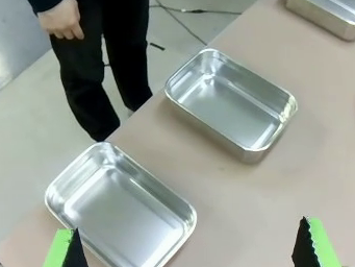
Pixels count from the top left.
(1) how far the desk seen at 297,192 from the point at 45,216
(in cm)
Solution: roughly 37 centimetres
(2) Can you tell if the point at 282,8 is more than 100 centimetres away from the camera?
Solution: no
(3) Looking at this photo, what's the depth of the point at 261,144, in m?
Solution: roughly 0.58 metres
